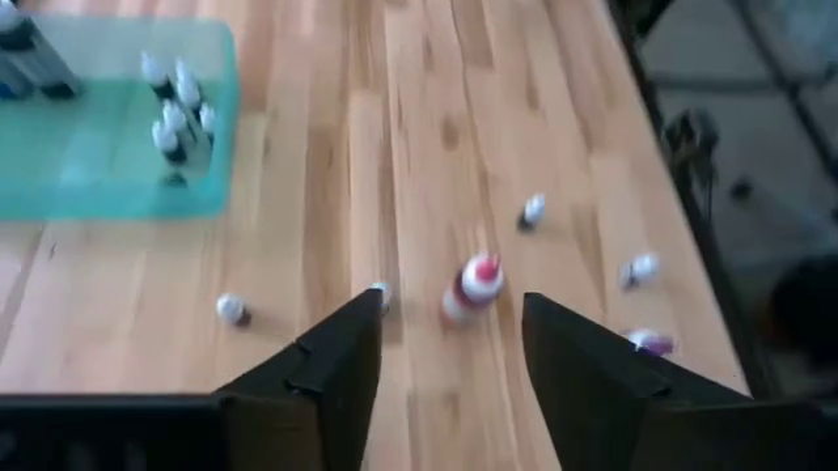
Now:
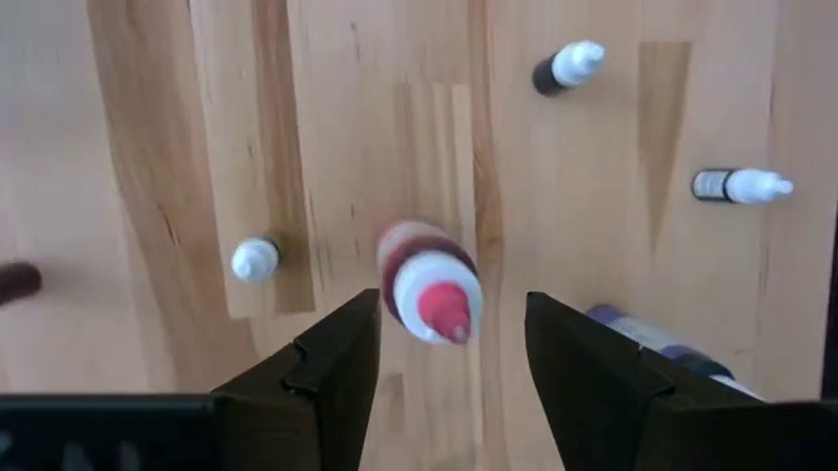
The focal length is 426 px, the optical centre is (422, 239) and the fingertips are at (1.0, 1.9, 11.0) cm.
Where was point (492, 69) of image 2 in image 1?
[495, 222]
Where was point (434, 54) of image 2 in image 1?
[465, 214]
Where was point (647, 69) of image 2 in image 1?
[576, 219]
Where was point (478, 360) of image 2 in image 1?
[506, 385]
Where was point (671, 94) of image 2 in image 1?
[591, 230]
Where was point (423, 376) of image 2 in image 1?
[471, 393]
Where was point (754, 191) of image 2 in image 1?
[643, 266]
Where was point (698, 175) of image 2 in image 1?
[619, 271]
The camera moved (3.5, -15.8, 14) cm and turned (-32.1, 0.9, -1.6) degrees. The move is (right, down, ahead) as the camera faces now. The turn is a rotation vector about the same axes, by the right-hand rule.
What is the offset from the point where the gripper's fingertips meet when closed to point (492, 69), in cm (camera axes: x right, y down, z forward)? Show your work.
Same point in image 1: (495, 222)
Lens distortion: small
Without the rotation = (495, 222) rotated by (32.1, -0.9, 1.6) degrees = (507, -49)
Shift in y = -49 - 69 = -118 px
Pixels from centre = -49 - 239 = -288 px
Depth = (focal length · move down - pixels from centre · move ahead) / shift = (426 · (-15.8) - (-288) · 14) / (-118) = (-6730.8 - (-4032)) / (-118) = -2698.8 / (-118) = 22.9 cm
Right of the camera = (x - centre x) · depth / focal length = (492 - 422) · 22.9 / 426 = 3.8 cm
Down from the camera = (y - centre y) · depth / focal length = (69 - 239) · 22.9 / 426 = -9.1 cm
Offset = (right, down, depth) - fingertips = (3.8, -9.1, 22.9) - (1.0, 1.9, 11.0) = (2.8, -11.0, 11.9) cm
Is that point where the fingertips would close? no
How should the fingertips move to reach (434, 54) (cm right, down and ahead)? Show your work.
Same point in image 1: (465, 214)
Lens distortion: small
Without the rotation = (465, 214) rotated by (32.1, -0.9, 1.6) degrees = (472, -62)
Shift in y = -62 - 54 = -116 px
Pixels from centre = -62 - 239 = -301 px
Depth = (focal length · move down - pixels from centre · move ahead) / shift = (426 · (-15.8) - (-301) · 14) / (-116) = (-6730.8 - (-4214)) / (-116) = -2516.8 / (-116) = 21.7 cm
Right of the camera = (x - centre x) · depth / focal length = (434 - 422) · 21.7 / 426 = 0.6 cm
Down from the camera = (y - centre y) · depth / focal length = (54 - 239) · 21.7 / 426 = -9.4 cm
Offset = (right, down, depth) - fingertips = (0.6, -9.4, 21.7) - (1.0, 1.9, 11.0) = (-0.4, -11.3, 10.7) cm
Is that point where the fingertips would close? no
